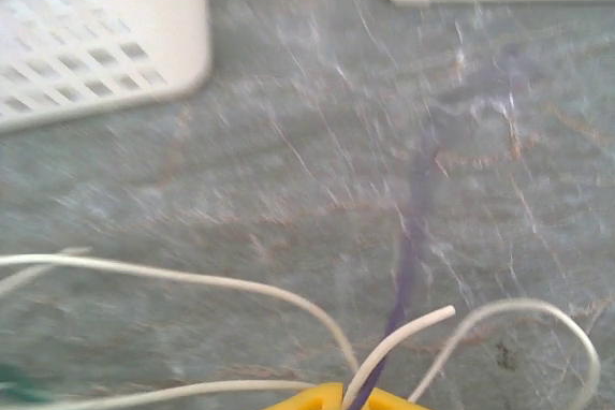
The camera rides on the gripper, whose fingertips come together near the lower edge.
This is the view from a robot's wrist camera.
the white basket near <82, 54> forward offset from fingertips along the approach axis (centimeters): 8.7
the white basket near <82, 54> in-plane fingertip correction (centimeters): 9.1 left, 7.0 up
